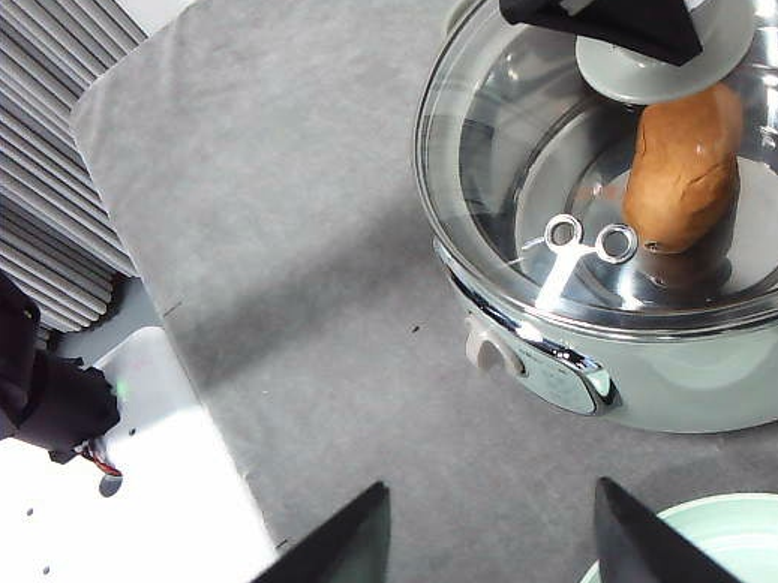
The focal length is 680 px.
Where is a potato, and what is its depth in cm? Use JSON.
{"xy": [684, 177], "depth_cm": 32.4}
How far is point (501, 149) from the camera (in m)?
0.391
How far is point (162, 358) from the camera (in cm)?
51.7
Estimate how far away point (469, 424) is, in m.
0.416
